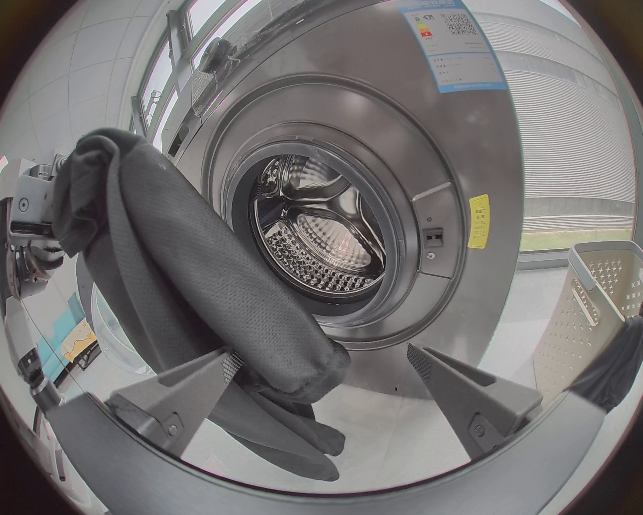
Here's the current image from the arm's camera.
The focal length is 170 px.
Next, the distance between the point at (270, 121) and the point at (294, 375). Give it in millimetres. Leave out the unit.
258

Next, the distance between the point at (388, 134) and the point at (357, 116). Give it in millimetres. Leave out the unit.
36

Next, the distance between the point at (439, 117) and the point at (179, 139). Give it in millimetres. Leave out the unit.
430

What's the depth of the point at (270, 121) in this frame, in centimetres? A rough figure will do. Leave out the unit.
18

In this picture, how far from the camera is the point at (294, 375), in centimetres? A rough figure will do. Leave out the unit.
9

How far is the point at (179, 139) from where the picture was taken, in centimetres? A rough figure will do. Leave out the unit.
25

